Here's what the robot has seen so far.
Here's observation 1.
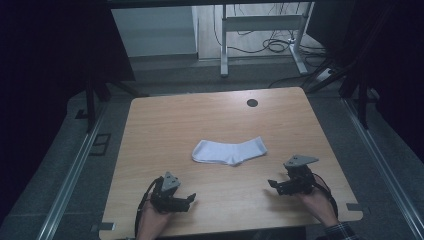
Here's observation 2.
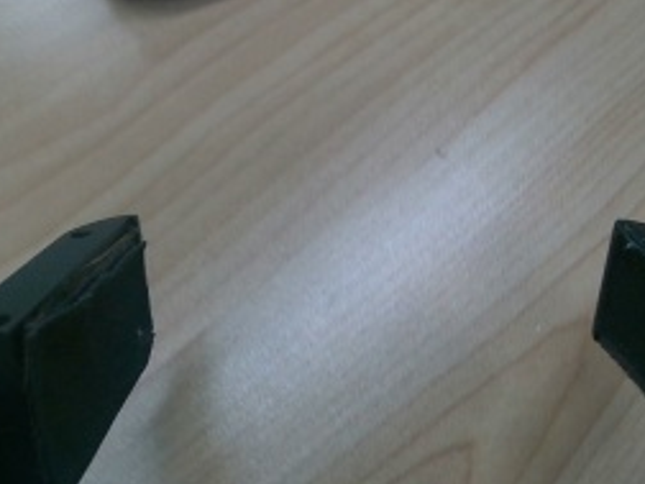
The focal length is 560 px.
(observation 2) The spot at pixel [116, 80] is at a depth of 0.16 metres.
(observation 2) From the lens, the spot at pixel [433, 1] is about 0.17 metres away.
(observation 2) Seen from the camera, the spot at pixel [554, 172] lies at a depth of 0.14 metres.
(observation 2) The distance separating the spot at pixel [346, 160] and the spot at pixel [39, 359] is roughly 0.09 metres.
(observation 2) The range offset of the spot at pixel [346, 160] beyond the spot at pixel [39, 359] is 0.08 metres.
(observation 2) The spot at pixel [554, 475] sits 0.11 metres from the camera.
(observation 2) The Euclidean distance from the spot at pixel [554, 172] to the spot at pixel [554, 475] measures 0.08 metres.
